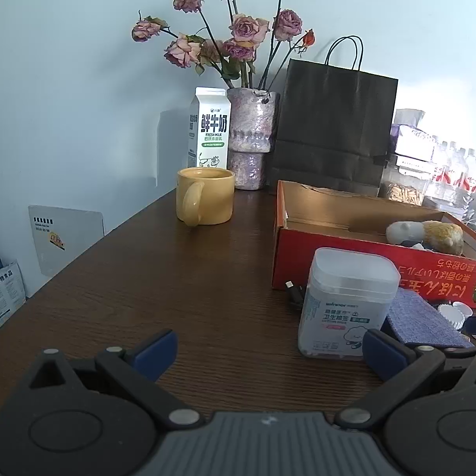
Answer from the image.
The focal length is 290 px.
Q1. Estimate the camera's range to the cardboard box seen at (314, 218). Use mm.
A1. Looks like 504 mm.

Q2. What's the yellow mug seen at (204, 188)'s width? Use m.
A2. Around 0.090 m across.

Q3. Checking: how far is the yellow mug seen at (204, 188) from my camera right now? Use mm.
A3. 417 mm or so.

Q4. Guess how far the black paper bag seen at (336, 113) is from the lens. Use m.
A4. It's 0.580 m away.

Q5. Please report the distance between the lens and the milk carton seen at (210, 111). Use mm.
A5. About 542 mm from the camera.

